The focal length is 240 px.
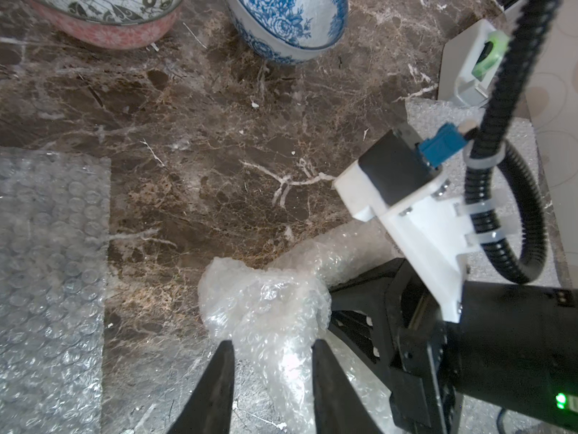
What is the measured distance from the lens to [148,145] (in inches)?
7.39

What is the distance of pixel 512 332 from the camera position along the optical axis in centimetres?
11.6

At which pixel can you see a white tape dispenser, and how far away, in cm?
(472, 67), 34.7 cm

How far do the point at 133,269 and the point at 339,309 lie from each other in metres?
0.154

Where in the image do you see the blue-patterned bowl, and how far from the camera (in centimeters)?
[288,30], 25.0 centimeters

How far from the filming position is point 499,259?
12.7 cm

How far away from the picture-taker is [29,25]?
0.535ft

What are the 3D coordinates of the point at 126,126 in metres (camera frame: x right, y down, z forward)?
(-0.128, -0.067, 0.183)

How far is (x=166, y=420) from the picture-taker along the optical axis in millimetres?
168

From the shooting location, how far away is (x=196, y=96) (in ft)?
0.690

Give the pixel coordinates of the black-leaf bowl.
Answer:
[104, 18]

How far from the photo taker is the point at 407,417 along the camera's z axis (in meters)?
0.129

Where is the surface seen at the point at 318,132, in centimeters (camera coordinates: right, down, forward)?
(3.1, -8.5, 26.4)

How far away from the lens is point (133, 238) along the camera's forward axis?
17.5cm

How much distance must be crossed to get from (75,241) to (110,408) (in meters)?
0.109

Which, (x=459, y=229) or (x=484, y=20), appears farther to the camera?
(x=484, y=20)

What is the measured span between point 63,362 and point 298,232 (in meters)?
0.193

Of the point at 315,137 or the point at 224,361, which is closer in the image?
the point at 224,361

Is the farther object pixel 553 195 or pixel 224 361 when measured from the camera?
pixel 553 195

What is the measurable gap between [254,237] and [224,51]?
168 mm
